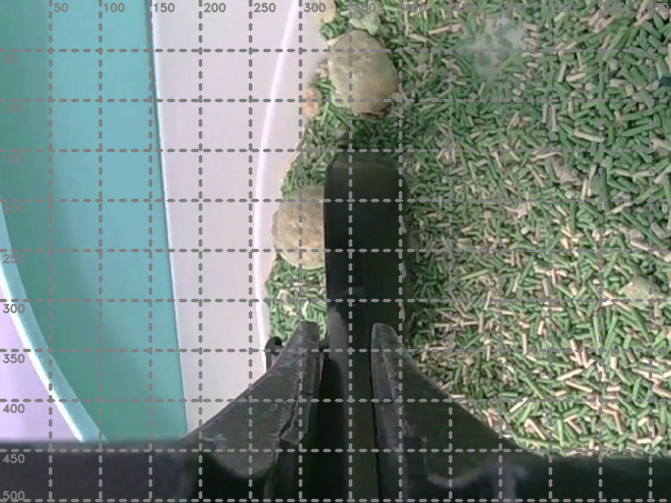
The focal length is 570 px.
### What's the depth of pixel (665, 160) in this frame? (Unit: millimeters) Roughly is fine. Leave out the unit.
149

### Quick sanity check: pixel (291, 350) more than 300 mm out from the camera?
nope

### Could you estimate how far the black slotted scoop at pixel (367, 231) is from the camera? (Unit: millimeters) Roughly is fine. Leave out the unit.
178

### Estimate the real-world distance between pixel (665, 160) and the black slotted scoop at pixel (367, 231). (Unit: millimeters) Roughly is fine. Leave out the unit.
85

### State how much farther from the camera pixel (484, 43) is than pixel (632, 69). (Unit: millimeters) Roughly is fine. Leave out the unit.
51

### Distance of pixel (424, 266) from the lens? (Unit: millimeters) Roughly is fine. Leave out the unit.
243

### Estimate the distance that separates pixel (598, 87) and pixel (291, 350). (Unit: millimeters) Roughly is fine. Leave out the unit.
118

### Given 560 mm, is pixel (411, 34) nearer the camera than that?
yep

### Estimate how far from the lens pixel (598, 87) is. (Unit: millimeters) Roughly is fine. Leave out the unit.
165

